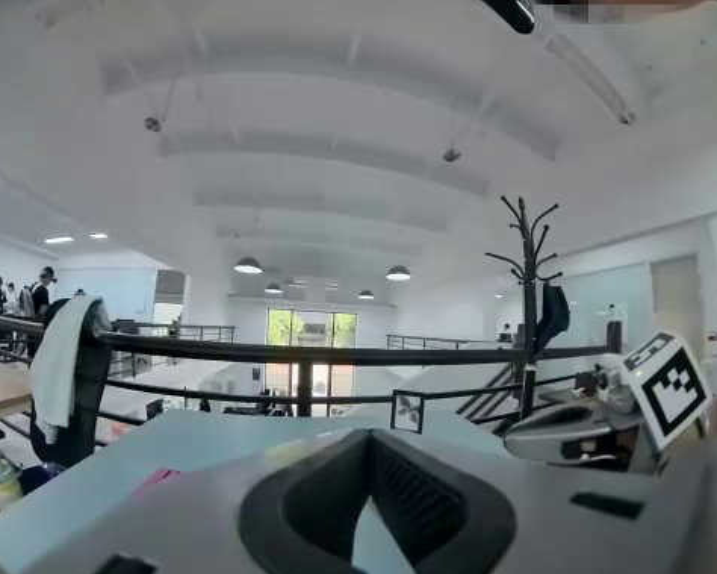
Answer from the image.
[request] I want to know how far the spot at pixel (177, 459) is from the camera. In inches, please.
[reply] The spot at pixel (177, 459) sits about 15.3 inches away.
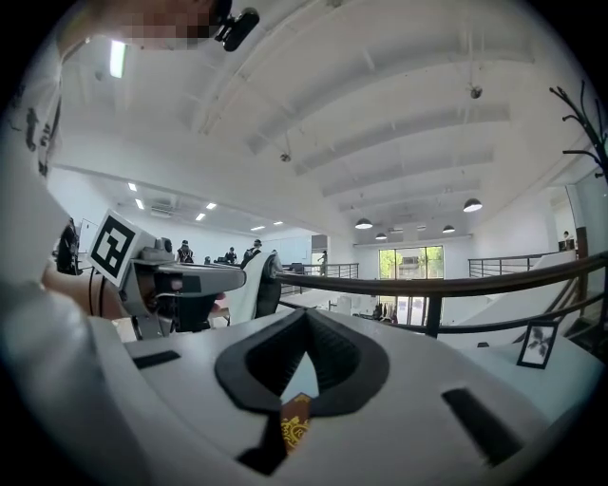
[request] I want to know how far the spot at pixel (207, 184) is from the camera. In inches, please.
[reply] The spot at pixel (207, 184) sits about 91.3 inches away.
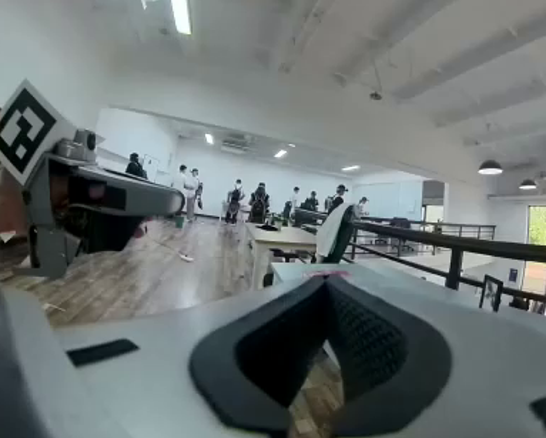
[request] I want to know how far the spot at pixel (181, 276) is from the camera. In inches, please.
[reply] The spot at pixel (181, 276) sits about 116.9 inches away.
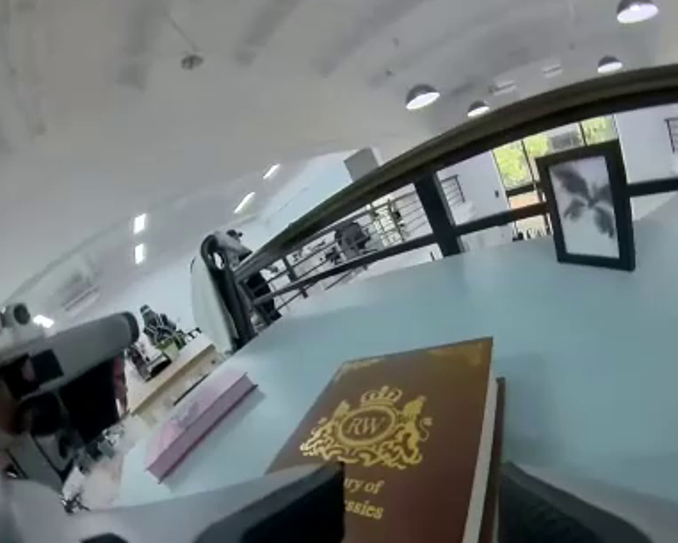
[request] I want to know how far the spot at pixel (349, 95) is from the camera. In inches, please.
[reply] The spot at pixel (349, 95) sits about 191.7 inches away.
